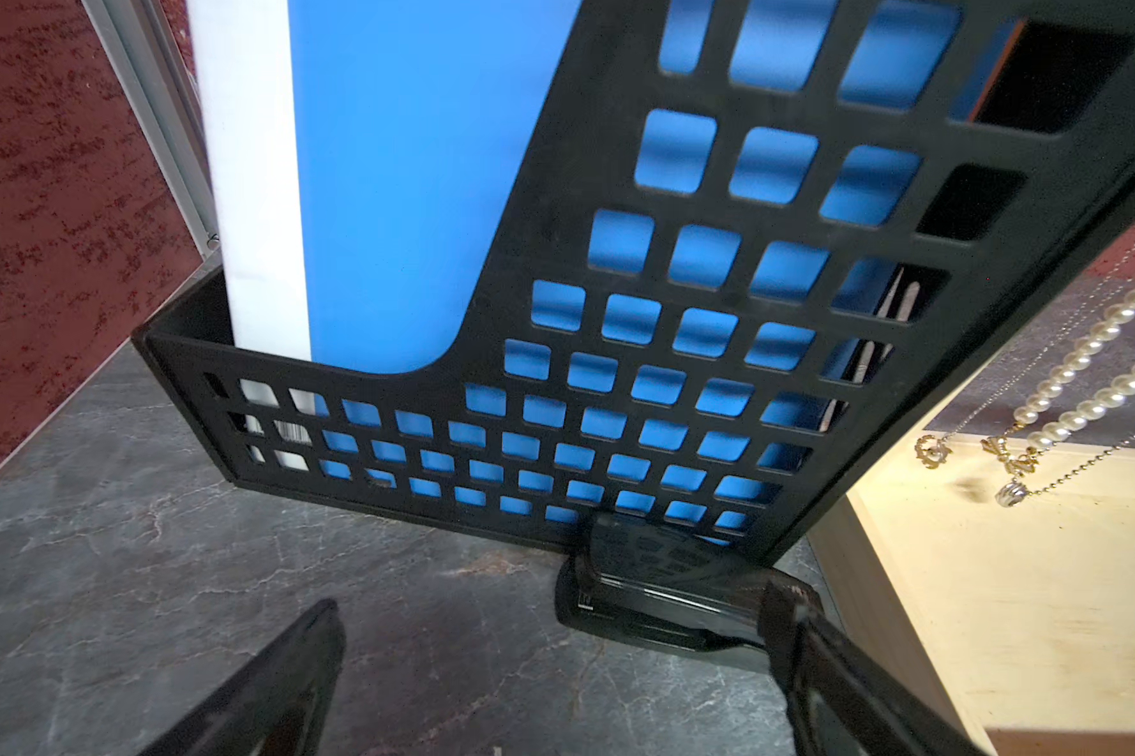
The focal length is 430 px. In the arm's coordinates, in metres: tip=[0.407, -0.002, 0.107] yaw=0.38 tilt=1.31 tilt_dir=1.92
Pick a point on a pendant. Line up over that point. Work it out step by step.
Pendant: pixel (1015, 491)
Where the gripper would land: (528, 726)
Gap right in the picture ≈ 0.279 m
Gap up in the picture ≈ 0.105 m
Picture right, in the arm's axes = (cos(yaw), sin(yaw)) = (cos(0.38), sin(0.38)) = (0.929, 0.371)
Picture up, in the arm's axes = (-sin(yaw), cos(yaw)) = (-0.371, 0.929)
Move = gap right × picture right + gap up × picture up = 0.279 × (0.929, 0.371) + 0.105 × (-0.371, 0.929) = (0.220, 0.201) m
Target = tip + move = (0.407, -0.002) + (0.220, 0.201) = (0.627, 0.199) m
Distance to move = √(0.220² + 0.201²) = 0.298 m
Already lined up (within 0.02 m)? 0.298 ≥ 0.02, so no
